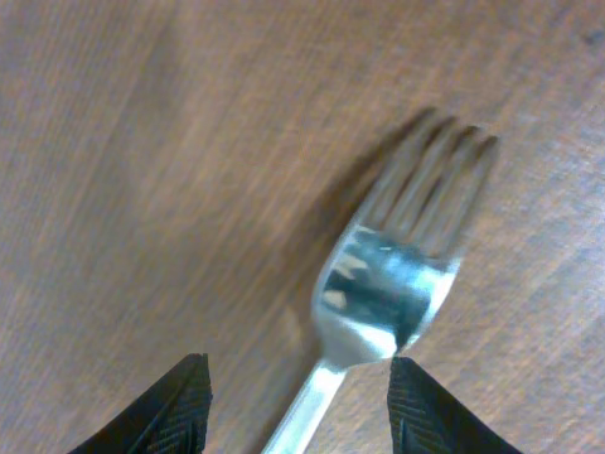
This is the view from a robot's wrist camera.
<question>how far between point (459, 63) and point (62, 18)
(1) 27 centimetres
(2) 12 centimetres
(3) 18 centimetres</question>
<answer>(2) 12 centimetres</answer>
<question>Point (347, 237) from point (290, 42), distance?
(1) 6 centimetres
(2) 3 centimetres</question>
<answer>(1) 6 centimetres</answer>
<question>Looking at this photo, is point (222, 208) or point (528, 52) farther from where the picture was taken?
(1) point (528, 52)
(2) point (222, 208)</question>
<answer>(2) point (222, 208)</answer>
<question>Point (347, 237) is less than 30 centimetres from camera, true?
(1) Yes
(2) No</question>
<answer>(1) Yes</answer>
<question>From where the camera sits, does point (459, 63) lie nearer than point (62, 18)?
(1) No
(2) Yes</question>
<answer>(2) Yes</answer>
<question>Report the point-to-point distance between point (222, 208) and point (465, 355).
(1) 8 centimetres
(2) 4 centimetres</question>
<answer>(1) 8 centimetres</answer>
